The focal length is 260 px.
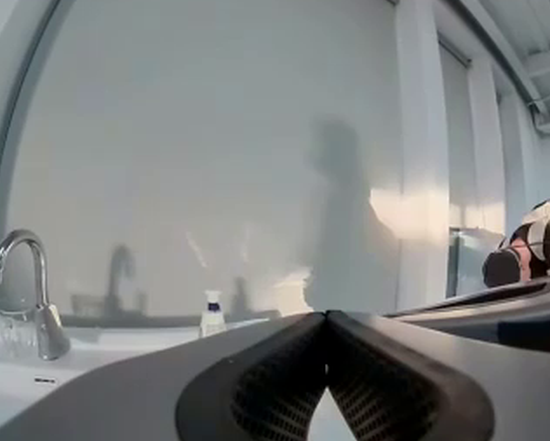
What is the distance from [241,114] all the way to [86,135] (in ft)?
1.472

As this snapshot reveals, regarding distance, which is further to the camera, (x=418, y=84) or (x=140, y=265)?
(x=418, y=84)

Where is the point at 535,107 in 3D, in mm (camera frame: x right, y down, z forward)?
(3298, -1415, 2165)

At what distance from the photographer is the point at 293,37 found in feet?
2.935

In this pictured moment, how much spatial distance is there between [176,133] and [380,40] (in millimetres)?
1175

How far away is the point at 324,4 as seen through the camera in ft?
3.173

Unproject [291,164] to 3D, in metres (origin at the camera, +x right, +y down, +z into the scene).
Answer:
(0.054, -0.192, 0.890)

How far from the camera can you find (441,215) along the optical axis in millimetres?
1086

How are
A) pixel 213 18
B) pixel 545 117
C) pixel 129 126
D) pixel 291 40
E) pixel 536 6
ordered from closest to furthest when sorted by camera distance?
pixel 129 126, pixel 213 18, pixel 291 40, pixel 536 6, pixel 545 117

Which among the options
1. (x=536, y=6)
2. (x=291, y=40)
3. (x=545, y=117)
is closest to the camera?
(x=291, y=40)

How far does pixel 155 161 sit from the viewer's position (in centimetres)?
69.8

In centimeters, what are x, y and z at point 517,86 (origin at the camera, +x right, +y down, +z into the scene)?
(263.0, -145.6, 189.8)

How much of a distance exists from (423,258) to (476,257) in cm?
99.6

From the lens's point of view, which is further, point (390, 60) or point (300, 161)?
point (390, 60)

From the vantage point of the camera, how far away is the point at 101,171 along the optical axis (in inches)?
24.95

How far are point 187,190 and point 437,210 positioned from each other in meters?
1.054

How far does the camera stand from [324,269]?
94.9 centimetres

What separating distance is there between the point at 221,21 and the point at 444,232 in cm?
130.2

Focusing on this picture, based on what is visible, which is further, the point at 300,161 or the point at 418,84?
the point at 418,84

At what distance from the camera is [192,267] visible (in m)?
0.742

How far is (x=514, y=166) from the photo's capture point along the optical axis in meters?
1.849

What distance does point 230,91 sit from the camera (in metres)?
0.789

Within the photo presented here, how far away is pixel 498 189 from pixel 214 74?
1947 millimetres
